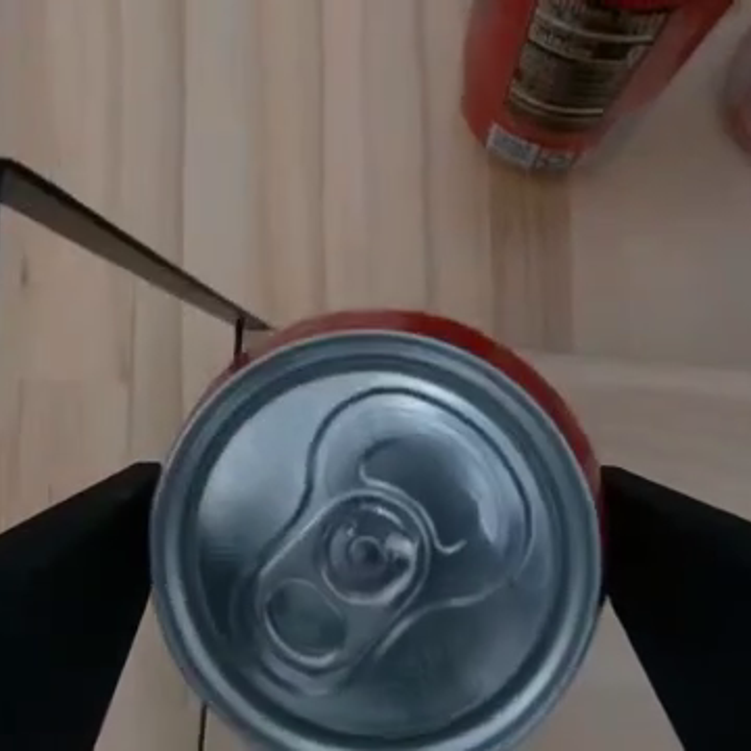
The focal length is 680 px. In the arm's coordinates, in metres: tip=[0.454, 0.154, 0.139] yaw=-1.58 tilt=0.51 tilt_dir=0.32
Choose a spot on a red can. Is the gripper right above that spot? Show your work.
Red can: at (380, 553)
Going straight down, the gripper lands at: (384, 500)
Offset right in the image ≈ 0.001 m
Offset up in the image ≈ -0.006 m
Image right, in the arm's axes = (cos(yaw), sin(yaw)) = (cos(-1.58), sin(-1.58)) = (-0.009, -1.000)
Image up, in the arm's axes = (-sin(yaw), cos(yaw)) = (1.000, -0.009)
Move = offset right × image right + offset up × image up = 0.001 × (-0.009, -1.000) + (-0.006) × (1.000, -0.009) = (-0.006, -0.001) m
Goal = tip + move = (0.454, 0.154) + (-0.006, -0.001) = (0.448, 0.153) m
Length of the move = √((-0.006)² + (-0.001)²) = 0.006 m
Lined up (within 0.02 m)? 0.006 < 0.02, so yes
